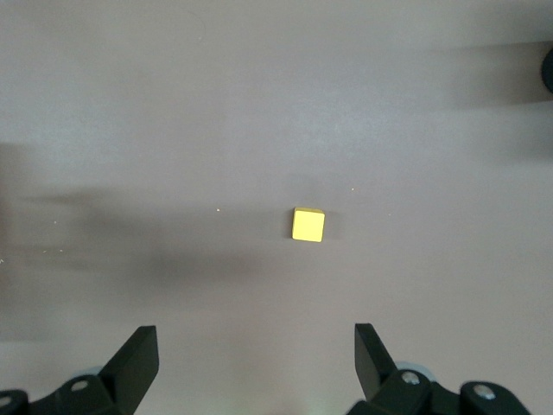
Input: How far does the spot at (506, 50) lie from the point of view of this shot? I need it in meters.
Output: 0.557
Input: i need the depth for the spot at (139, 153)
I need it in meters.
Output: 0.606
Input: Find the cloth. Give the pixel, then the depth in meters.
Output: Cloth not found.
